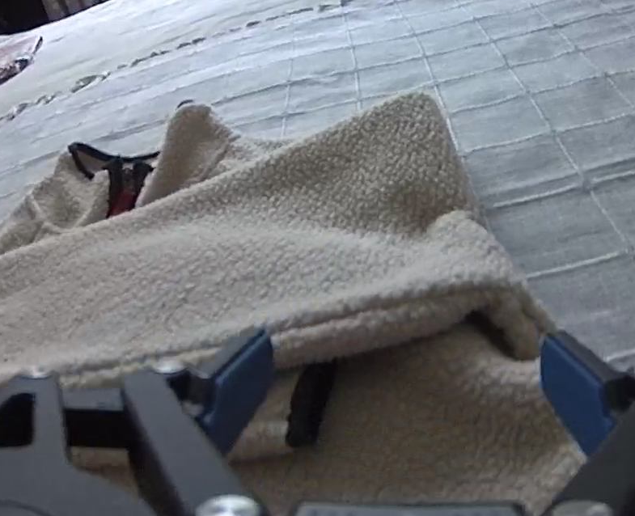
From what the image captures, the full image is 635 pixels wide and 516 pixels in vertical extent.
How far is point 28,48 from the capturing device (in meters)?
1.175

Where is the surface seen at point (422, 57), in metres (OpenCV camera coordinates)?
(0.104, -0.203, 0.577)

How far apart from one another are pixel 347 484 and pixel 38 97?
87.9 centimetres

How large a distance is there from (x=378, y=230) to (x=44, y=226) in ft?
1.002

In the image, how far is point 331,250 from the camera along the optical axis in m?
0.312

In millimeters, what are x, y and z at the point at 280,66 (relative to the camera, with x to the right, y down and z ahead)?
(-45, -213, 651)

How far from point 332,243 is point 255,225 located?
6.2 cm

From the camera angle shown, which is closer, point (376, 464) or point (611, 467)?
point (611, 467)

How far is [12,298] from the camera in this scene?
36.8 cm

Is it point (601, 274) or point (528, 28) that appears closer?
point (601, 274)

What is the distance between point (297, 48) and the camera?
2.269ft

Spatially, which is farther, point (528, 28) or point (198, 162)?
point (528, 28)

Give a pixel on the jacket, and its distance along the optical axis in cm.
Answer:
[234, 275], 31.6 cm

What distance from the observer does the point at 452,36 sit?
1.966 feet

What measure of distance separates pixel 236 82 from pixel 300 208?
1.101 feet

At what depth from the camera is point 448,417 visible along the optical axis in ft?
0.780

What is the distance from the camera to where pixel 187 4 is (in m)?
1.075

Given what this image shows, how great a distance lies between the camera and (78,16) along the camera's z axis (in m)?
1.384
